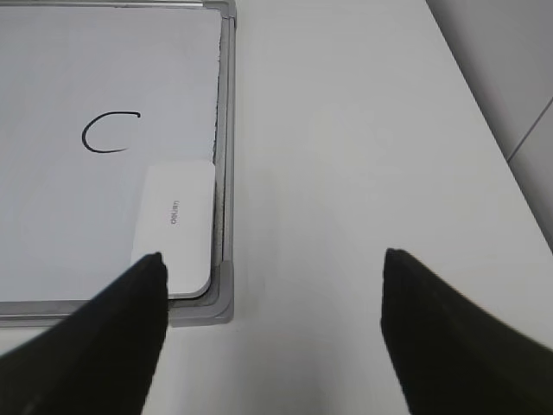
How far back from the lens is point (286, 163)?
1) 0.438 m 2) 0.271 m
1) 0.438 m

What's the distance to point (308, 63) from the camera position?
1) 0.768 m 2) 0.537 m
2) 0.537 m

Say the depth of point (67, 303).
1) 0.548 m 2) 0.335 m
2) 0.335 m

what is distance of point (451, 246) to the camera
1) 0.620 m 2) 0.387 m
2) 0.387 m

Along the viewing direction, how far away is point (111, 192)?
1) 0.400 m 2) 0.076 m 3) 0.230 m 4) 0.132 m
1) 0.400 m

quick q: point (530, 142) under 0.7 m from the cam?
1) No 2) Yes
2) Yes

